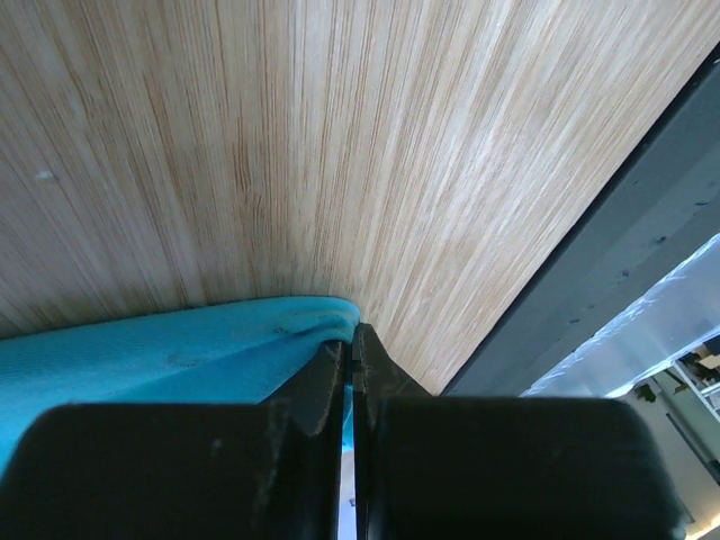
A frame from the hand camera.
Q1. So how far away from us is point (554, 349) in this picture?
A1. 29.1cm

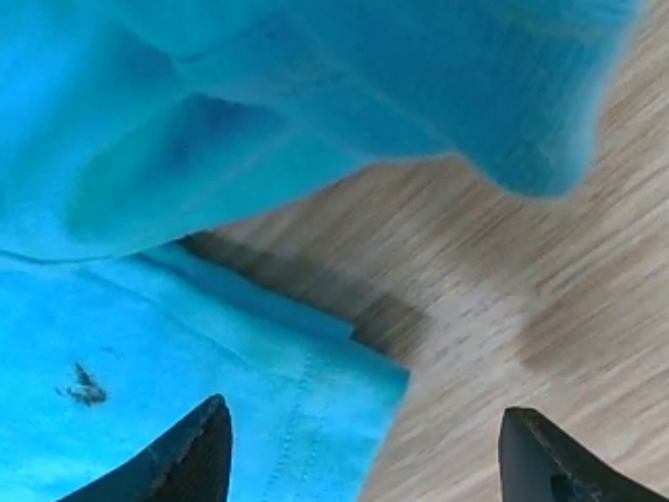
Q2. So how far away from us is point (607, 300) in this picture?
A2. 14.7cm

